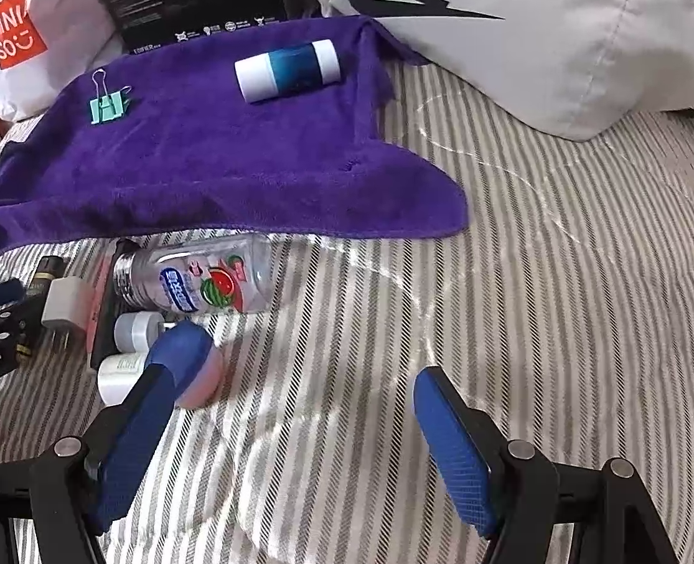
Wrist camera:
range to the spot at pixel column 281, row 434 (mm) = 156
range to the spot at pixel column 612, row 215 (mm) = 194
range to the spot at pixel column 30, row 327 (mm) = 169
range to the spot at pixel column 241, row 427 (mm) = 158
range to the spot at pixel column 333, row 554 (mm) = 127
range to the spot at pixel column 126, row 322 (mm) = 168
